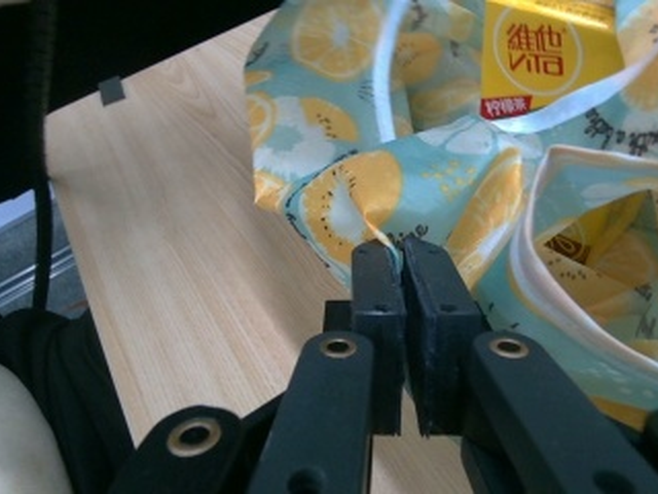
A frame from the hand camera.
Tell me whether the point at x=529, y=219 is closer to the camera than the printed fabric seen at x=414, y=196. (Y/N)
Y

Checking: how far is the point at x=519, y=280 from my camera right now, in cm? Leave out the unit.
9.4

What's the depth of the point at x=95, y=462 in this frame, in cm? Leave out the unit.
27.5

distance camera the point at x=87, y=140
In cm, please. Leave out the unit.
37.3

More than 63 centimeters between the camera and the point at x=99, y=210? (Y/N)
N

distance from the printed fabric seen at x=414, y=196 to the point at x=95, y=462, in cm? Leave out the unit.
26.6

